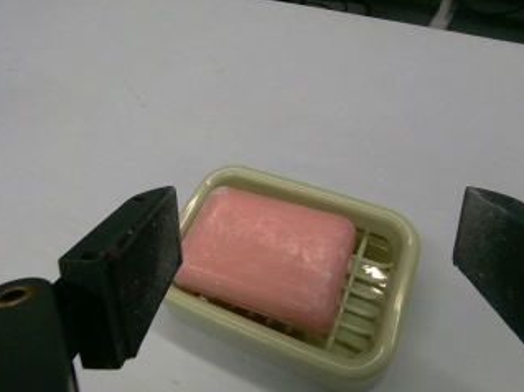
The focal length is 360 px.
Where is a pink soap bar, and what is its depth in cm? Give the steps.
Position in the image: (267, 247)
Opposite edges: (251, 310), (279, 202)
Span in pixels = √((279 - 251)² + (310 - 202)²) = 112 px
Physical span ≈ 5.1 cm
Depth = focal length × physical span / span in pixels = 360 × 5.1 / 112 = 16.4 cm
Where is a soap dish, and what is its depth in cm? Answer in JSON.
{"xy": [343, 356], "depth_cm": 15.2}
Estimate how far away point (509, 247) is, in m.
0.079
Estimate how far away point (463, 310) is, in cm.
18.3
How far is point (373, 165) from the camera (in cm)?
24.0
